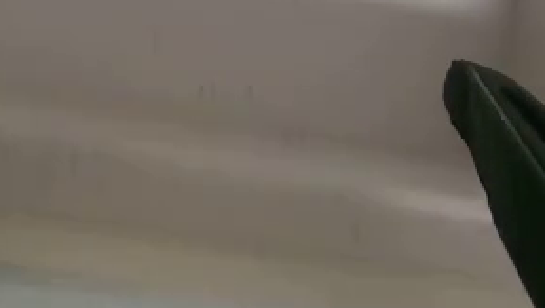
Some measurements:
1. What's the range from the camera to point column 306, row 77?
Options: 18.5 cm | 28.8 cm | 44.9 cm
28.8 cm
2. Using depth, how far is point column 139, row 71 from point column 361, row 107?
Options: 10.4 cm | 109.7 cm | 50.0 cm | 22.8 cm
10.4 cm
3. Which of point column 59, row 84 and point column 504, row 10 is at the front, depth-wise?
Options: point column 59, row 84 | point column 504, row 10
point column 59, row 84
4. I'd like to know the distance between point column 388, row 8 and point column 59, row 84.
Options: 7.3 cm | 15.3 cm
15.3 cm
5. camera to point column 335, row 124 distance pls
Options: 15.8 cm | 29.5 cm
29.5 cm
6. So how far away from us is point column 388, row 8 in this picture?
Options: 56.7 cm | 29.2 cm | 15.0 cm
29.2 cm
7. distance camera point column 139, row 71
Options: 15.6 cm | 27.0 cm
27.0 cm
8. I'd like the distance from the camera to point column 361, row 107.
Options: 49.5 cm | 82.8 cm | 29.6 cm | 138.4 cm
29.6 cm
